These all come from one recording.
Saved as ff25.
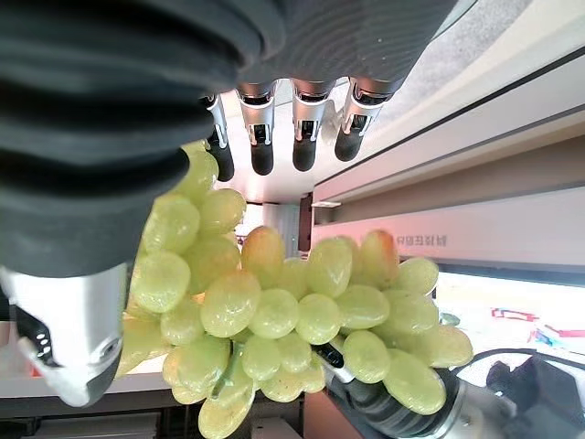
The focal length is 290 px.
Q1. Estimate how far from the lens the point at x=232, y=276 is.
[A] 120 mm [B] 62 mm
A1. A

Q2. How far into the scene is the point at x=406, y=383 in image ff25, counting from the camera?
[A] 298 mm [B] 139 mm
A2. B

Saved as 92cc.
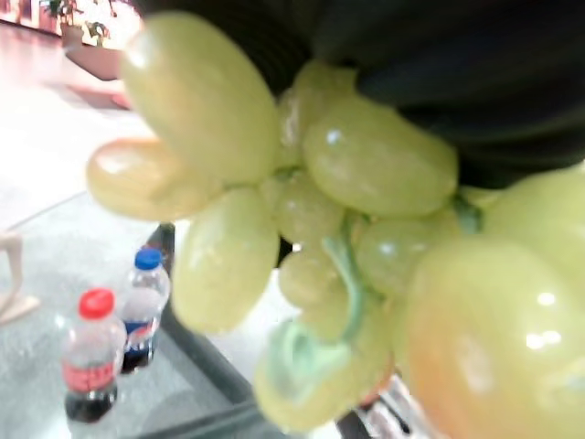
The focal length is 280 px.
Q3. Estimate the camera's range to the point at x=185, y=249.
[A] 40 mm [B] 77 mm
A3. B

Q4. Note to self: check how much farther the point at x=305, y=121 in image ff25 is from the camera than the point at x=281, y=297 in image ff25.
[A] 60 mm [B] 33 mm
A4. B

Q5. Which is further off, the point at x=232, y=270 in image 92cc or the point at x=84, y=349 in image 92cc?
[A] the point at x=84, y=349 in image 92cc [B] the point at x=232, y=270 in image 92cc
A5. A

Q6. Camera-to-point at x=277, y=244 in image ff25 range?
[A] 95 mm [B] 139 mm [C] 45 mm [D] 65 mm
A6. B

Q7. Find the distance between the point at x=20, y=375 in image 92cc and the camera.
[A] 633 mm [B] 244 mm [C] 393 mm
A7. C

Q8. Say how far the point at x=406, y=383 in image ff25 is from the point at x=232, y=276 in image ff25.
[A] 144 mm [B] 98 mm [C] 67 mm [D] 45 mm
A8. B

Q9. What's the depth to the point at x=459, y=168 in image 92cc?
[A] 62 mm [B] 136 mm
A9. A

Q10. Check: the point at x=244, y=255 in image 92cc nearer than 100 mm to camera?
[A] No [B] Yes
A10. B

